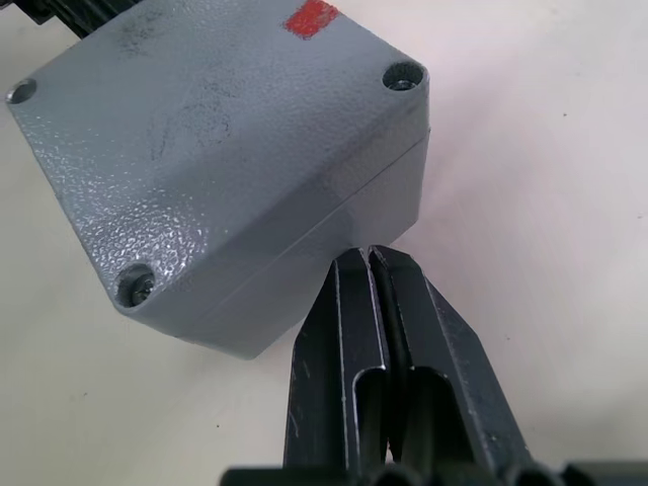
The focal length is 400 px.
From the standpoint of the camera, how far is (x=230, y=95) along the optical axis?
0.079 metres

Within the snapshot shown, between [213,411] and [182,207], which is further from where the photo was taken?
[213,411]

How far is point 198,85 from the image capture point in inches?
3.24

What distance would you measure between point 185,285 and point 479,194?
9.3 cm

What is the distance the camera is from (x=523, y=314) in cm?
11.0

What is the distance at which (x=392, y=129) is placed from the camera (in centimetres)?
7.1

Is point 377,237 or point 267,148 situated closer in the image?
point 267,148

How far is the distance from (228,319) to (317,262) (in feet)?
0.073

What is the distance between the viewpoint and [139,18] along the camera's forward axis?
0.310 ft

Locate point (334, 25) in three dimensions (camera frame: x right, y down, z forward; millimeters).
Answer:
(2, -44, 80)

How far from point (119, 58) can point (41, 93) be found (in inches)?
0.78

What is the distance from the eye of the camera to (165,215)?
6.8 centimetres

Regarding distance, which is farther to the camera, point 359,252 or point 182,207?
point 359,252

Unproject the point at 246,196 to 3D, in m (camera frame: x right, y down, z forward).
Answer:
(-0.013, -0.007, 0.067)

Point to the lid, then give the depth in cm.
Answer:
[192, 122], 7.8 cm

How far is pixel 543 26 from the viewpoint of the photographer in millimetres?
152

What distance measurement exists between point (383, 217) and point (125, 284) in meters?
0.056

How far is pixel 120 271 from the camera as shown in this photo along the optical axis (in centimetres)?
6.6
